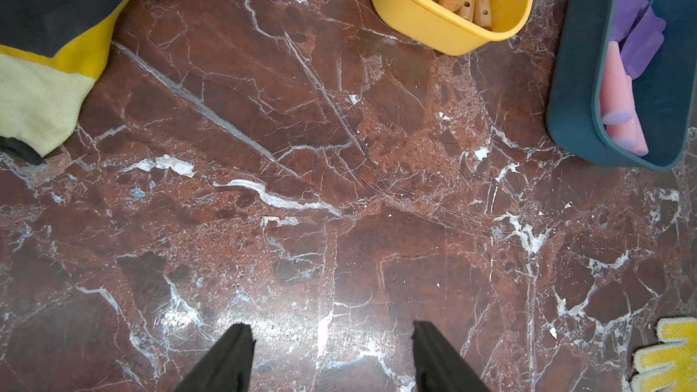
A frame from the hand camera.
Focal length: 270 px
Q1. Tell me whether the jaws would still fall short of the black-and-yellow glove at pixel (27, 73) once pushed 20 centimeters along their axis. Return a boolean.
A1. False

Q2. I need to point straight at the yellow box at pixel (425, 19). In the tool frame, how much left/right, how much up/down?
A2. To line the gripper up with the yellow box at pixel (425, 19) in its own frame, it should move 9.1 centimeters to the right and 10.6 centimeters up.

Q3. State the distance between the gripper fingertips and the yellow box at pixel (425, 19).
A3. Measured at the fingertips, my distance to the yellow box at pixel (425, 19) is 27.2 centimeters.

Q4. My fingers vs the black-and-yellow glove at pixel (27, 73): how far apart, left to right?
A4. The lateral offset of the black-and-yellow glove at pixel (27, 73) from the gripper fingertips is 23.5 centimeters to the left.

